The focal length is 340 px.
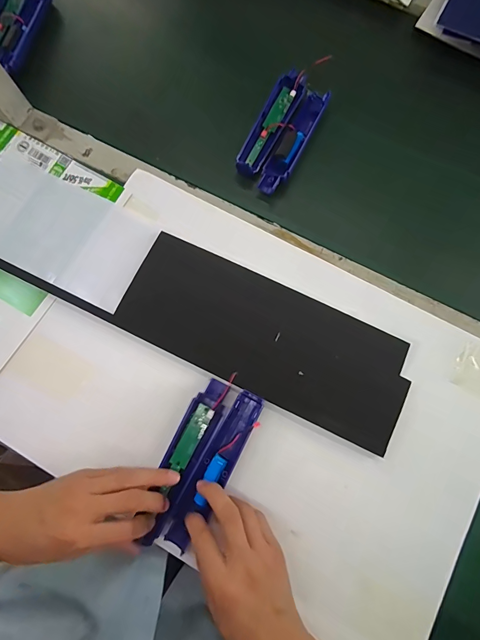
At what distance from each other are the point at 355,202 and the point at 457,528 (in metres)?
0.440

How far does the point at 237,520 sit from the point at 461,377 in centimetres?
29.7

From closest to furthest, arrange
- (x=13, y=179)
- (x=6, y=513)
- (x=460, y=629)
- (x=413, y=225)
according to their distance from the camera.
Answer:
(x=6, y=513) < (x=460, y=629) < (x=13, y=179) < (x=413, y=225)

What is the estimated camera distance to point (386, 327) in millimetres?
406

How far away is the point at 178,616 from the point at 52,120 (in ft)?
2.071

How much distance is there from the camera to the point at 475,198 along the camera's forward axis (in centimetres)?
45.5

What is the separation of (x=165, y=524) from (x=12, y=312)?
0.301 m

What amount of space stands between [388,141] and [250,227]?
0.252 meters

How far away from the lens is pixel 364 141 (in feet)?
1.644

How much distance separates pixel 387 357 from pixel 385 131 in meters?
0.331

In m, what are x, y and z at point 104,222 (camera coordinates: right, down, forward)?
(-0.175, -0.125, 0.436)

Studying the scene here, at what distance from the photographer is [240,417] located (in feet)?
1.221

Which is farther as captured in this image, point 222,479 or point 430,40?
point 430,40

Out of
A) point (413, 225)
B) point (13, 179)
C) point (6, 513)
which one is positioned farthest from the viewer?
point (413, 225)

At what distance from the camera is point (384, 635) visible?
354 mm

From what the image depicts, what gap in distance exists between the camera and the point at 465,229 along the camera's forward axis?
459 millimetres

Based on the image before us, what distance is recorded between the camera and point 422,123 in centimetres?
47.2

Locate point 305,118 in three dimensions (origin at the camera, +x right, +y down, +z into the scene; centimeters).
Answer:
(9.2, -28.3, 47.4)

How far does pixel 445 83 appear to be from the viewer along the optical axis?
0.462m

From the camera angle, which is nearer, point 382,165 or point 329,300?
point 329,300

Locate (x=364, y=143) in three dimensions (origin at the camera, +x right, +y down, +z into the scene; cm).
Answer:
(18.4, -26.3, 50.1)

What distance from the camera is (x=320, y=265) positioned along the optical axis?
42.9 cm

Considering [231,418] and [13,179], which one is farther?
[13,179]
